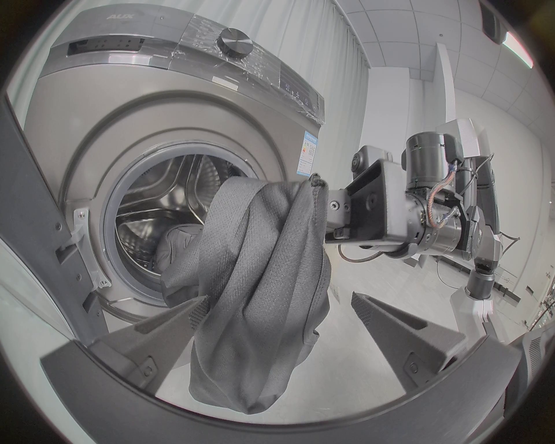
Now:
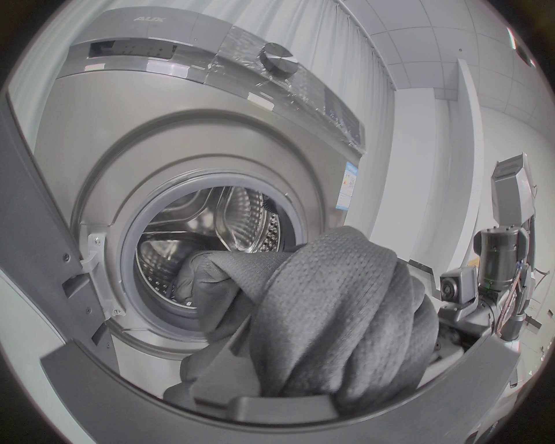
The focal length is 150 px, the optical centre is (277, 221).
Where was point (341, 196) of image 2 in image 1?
[301, 163]
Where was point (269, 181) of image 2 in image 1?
[229, 149]
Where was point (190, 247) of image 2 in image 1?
[165, 225]
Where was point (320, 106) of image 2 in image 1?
[275, 81]
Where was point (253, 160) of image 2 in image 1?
[214, 131]
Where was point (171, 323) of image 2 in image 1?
[154, 290]
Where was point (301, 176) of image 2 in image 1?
[259, 144]
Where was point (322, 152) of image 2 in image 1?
[279, 122]
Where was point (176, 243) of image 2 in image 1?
[151, 223]
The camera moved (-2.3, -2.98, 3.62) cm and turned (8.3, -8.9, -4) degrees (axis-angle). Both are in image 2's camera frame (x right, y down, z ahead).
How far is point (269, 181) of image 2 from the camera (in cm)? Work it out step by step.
Match in image 1: (229, 149)
Lens distortion: too large to triangulate
Depth by eye ≈ 22.1 cm
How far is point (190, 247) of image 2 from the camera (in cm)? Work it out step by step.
Match in image 1: (165, 225)
Lens distortion: too large to triangulate
Depth by eye ≈ 44.5 cm
